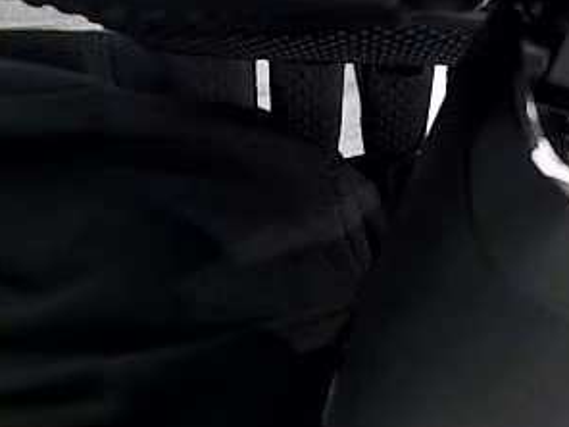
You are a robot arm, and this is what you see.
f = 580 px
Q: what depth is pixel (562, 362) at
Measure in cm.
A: 6.1 cm
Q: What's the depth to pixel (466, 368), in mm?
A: 67 mm
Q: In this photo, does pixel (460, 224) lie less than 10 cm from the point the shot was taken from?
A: yes
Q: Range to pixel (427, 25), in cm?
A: 7.8 cm
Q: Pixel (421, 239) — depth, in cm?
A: 6.6 cm
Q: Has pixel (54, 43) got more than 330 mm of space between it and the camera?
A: no
